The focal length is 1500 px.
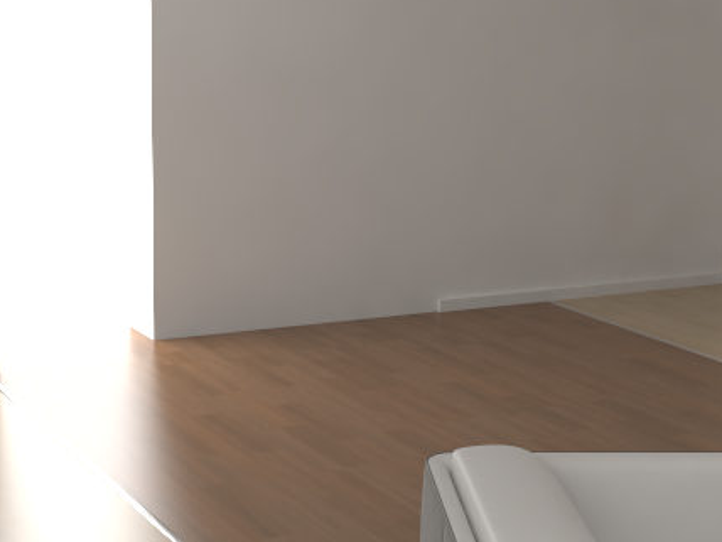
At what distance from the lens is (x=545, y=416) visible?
226 inches

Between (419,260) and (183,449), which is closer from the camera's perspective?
(183,449)

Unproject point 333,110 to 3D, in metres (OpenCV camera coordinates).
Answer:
(-0.13, -0.73, 6.96)

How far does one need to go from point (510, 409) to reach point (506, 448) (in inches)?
108

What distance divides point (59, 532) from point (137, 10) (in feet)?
9.37

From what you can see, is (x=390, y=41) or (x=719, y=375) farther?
(x=390, y=41)

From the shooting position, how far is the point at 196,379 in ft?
20.1

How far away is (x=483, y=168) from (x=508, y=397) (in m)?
1.78

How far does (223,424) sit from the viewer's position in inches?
217

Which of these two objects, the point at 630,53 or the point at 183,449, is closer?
the point at 183,449

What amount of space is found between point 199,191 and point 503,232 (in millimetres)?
1676

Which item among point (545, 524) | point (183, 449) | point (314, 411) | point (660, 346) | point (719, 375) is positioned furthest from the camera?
point (660, 346)

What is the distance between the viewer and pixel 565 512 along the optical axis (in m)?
2.73

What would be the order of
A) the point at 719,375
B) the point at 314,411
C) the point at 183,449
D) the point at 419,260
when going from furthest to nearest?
the point at 419,260
the point at 719,375
the point at 314,411
the point at 183,449

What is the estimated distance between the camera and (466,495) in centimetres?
289

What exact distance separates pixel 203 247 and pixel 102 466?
6.25 ft

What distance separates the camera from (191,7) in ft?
21.4

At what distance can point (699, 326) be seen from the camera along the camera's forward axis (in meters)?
7.29

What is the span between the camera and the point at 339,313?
23.6 feet

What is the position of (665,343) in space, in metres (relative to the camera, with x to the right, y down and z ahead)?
(1.42, 0.34, 6.93)

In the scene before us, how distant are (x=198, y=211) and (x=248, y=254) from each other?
1.06ft

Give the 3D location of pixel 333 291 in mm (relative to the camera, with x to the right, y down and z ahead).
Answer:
(-131, 98, 7139)

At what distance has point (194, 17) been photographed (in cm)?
655
